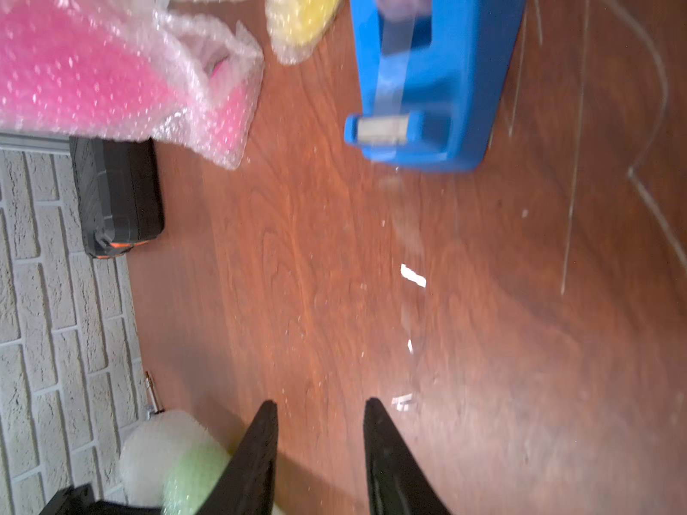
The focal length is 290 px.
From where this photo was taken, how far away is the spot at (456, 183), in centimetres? The camera is 13.7 centimetres from the spot at (456, 183).
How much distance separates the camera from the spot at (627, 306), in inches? Roughly 4.2 inches from the viewpoint.
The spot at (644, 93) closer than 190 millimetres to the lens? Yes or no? yes
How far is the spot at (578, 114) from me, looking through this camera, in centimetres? Depth: 10.7 centimetres.
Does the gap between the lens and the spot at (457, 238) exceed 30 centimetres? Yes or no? no
